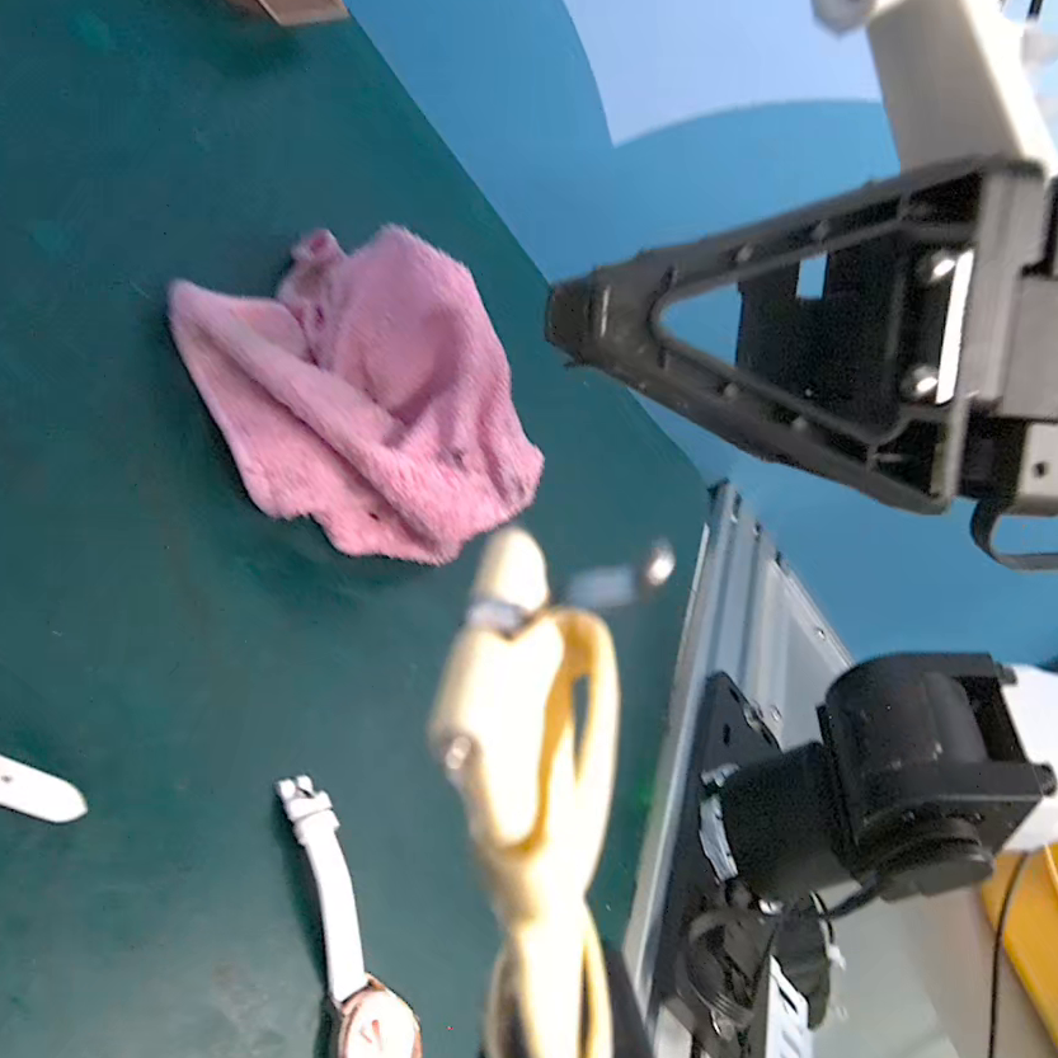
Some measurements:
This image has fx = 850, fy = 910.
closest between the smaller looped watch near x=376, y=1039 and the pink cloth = The smaller looped watch.
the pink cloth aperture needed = 10.4 cm.
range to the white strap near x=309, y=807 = 26.2 cm.
